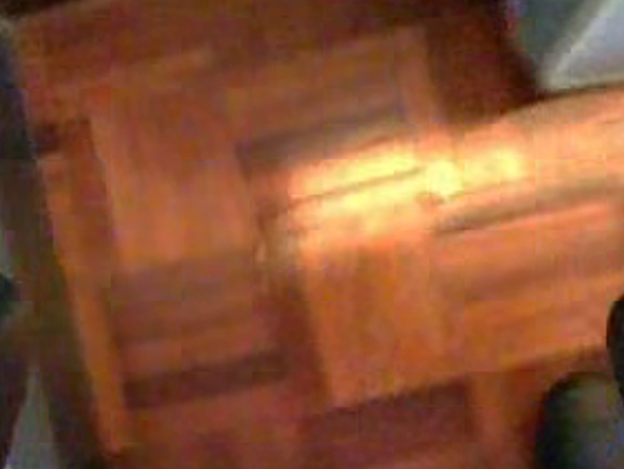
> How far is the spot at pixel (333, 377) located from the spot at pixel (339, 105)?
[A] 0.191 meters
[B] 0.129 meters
A
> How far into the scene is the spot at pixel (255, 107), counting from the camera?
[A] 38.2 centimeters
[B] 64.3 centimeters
B
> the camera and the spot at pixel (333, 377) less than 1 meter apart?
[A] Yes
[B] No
A
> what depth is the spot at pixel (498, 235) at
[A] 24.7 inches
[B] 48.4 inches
A
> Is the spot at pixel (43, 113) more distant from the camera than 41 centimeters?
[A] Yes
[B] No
A
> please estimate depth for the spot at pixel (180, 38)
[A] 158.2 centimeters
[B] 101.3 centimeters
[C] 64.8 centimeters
C
